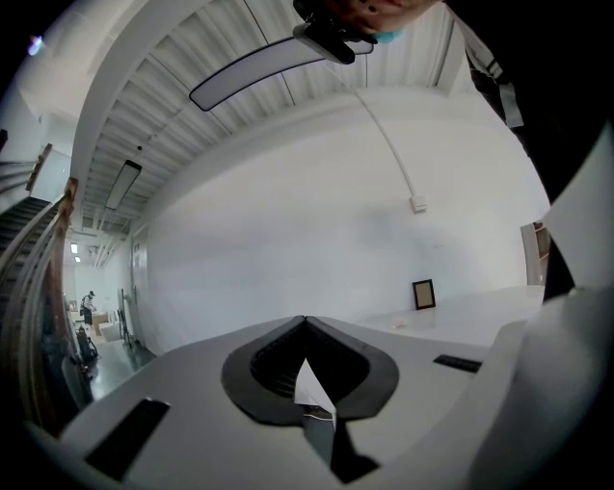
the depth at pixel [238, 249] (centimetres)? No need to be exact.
Roughly 99 centimetres
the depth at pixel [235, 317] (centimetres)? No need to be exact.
Roughly 94 centimetres
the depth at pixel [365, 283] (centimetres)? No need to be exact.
Roughly 75 centimetres
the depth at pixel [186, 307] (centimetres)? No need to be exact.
Roughly 111 centimetres
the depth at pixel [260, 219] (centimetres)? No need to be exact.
Roughly 97 centimetres
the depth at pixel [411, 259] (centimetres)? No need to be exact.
Roughly 70 centimetres
